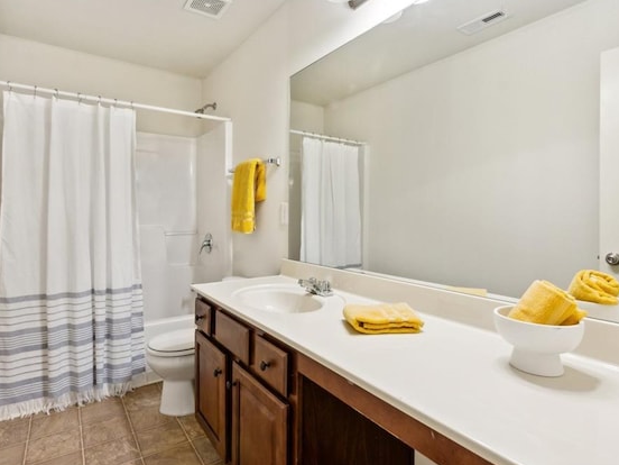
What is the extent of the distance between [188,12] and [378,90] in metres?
1.43

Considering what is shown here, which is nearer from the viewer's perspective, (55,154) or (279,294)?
(279,294)

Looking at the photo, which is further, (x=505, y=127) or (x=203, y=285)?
(x=203, y=285)

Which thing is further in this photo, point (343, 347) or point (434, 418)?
point (343, 347)

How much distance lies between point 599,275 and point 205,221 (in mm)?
2706

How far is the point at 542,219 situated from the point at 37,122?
2592mm

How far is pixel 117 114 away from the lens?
2.27 meters

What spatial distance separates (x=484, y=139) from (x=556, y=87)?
236 millimetres

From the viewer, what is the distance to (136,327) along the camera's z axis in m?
2.35

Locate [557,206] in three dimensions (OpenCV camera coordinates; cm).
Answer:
(70, -8, 102)

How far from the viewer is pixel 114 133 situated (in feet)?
7.39

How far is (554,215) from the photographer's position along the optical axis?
1024mm

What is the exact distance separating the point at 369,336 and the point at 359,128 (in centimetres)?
100

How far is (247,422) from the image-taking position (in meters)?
1.28

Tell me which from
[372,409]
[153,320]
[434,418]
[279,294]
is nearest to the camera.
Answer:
[434,418]

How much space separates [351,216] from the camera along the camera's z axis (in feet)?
5.67

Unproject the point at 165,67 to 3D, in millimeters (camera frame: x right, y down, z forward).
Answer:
(-1245, -1417, 3018)

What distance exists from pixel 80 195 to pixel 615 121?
2.52m

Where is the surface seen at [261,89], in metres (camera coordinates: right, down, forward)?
(-0.32, -0.95, 2.35)

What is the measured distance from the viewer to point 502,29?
1.13 m

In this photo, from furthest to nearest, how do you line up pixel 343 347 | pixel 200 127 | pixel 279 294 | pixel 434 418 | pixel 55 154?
pixel 200 127 → pixel 55 154 → pixel 279 294 → pixel 343 347 → pixel 434 418

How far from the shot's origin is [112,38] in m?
2.51

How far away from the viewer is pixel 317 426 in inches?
42.6
